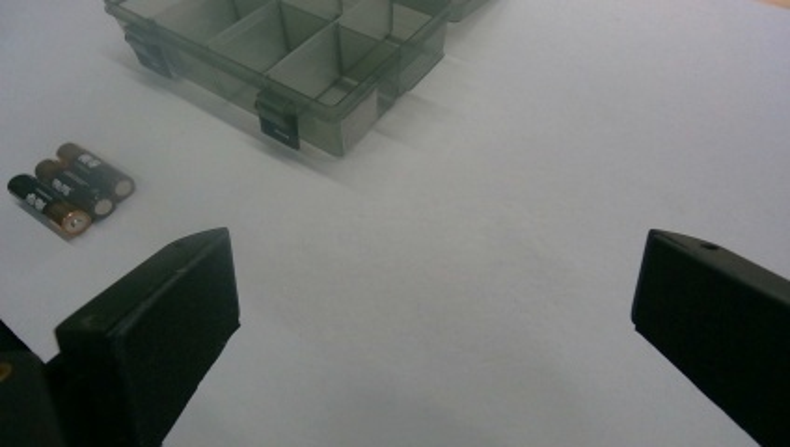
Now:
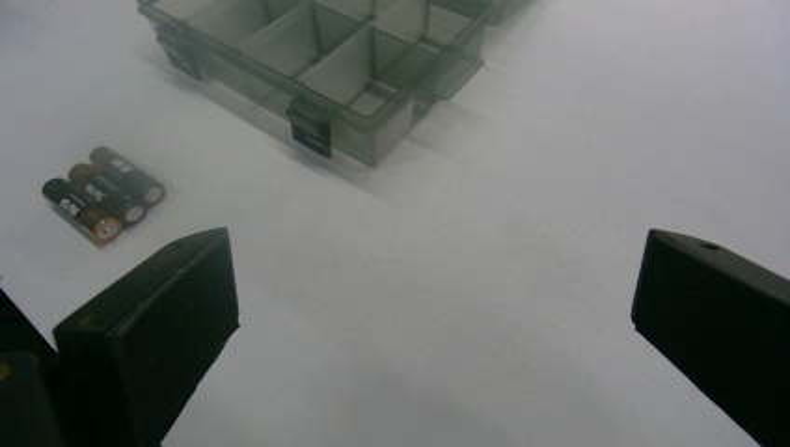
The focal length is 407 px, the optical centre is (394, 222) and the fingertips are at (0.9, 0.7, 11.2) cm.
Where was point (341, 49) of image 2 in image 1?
[307, 44]
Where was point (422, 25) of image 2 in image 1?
[387, 24]
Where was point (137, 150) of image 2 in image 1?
[106, 146]
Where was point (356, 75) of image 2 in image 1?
[324, 70]
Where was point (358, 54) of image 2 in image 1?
[324, 50]
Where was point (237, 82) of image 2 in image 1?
[207, 80]
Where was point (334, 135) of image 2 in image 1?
[301, 127]
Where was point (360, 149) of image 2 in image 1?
[327, 140]
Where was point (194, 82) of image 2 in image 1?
[164, 81]
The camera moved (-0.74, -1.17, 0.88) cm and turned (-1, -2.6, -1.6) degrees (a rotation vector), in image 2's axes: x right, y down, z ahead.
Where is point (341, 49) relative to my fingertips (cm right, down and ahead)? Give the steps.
In image 1: (307, 44)
Lens distortion: small
Without the rotation = (307, 44) rotated by (1, 2.6, 1.6) degrees = (331, 35)
Shift in y = 35 - 49 = -14 px
Pixels from centre = 35 - 222 = -187 px
Depth = (focal length * move down - pixels from centre * move ahead) / shift = (407 * (-1.17) - (-187) * 0.88) / (-14) = (-476.19 - (-164.56)) / (-14) = -311.63 / (-14) = 22.3 cm
Right of the camera = (x - centre x) * depth / focal length = (341 - 394) * 22.3 / 407 = -2.9 cm
Down from the camera = (y - centre y) * depth / focal length = (49 - 222) * 22.3 / 407 = -9.5 cm
From the fingertips = (right, down, depth) - fingertips = (-2.9, -9.5, 22.3) - (0.9, 0.7, 11.2) = (-3.8, -10.2, 11.1) cm
Between the fingers? no
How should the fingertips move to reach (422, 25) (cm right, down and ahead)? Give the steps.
In image 1: (387, 24)
Lens distortion: small, but the parallax is too slight for a reliable depth
Depth ≈ 28.6 cm
Right of the camera ≈ 2.0 cm
Down from the camera ≈ -14.0 cm
From the fingertips = (right, down, depth) - fingertips = (2.0, -14.0, 28.6) - (0.9, 0.7, 11.2) = (1.1, -14.7, 17.4) cm
Between the fingers? no
